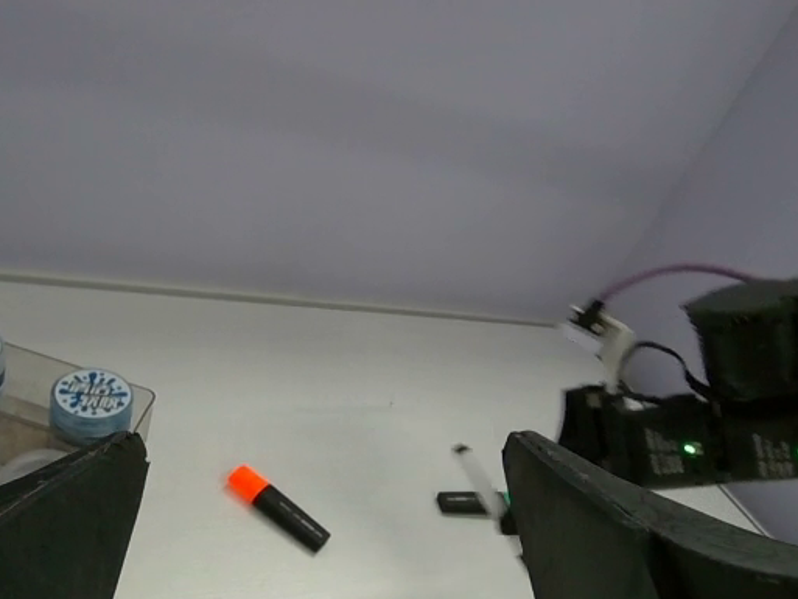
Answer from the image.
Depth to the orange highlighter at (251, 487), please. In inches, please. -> The distance from the camera to the orange highlighter at (251, 487) comes out to 21.8 inches.
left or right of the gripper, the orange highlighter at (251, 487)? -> From the hand's current position, the orange highlighter at (251, 487) is to the left.
